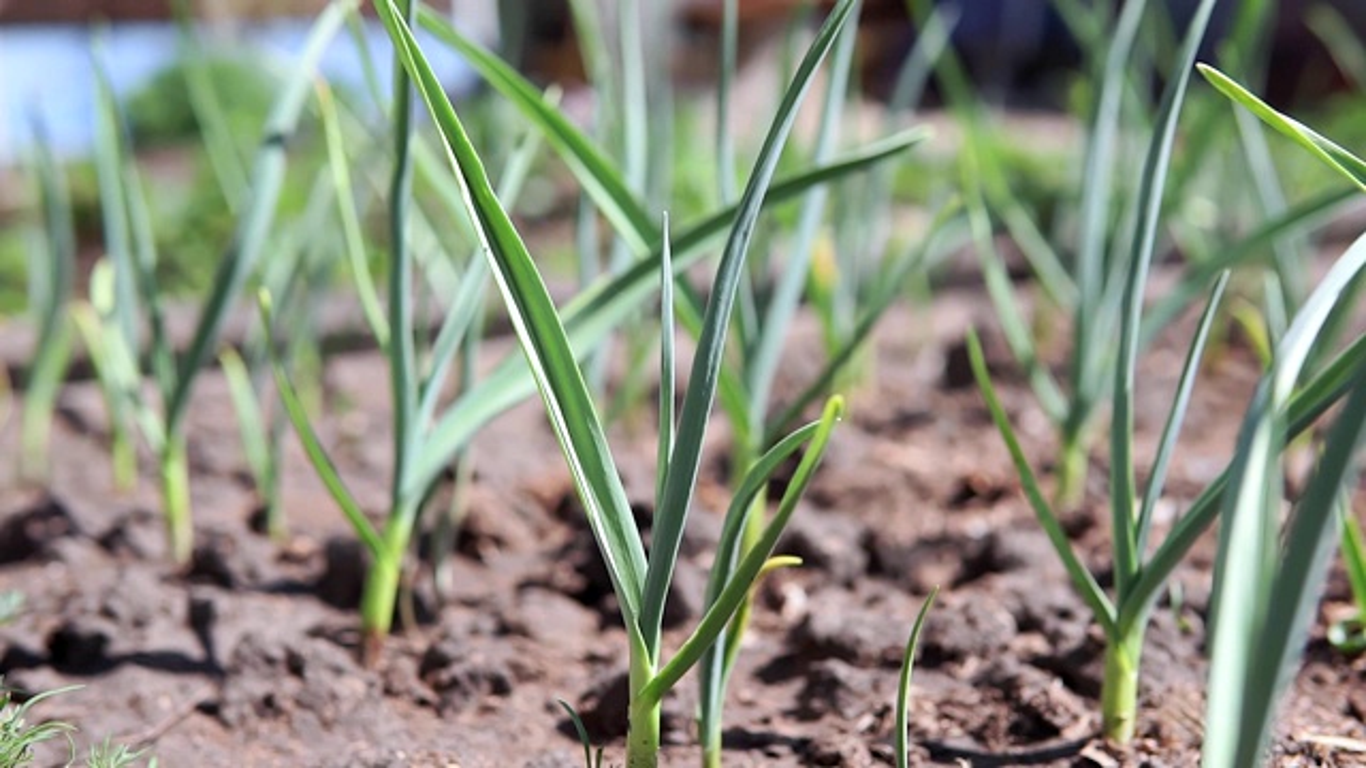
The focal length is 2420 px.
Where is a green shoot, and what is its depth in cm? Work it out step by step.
Pixel: (45, 310)
Opposite edges: (37, 476), (41, 126)
Size in the image = sqrt((41 - 37)^2 + (476 - 126)^2) = 350 px
Actual size ≈ 23.0 cm
Depth = focal length * actual size / size in the image = 2420 * 23.0 / 350 = 159.0 cm
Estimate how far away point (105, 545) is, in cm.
148.2
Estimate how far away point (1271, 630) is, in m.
0.905
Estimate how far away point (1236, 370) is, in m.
1.870
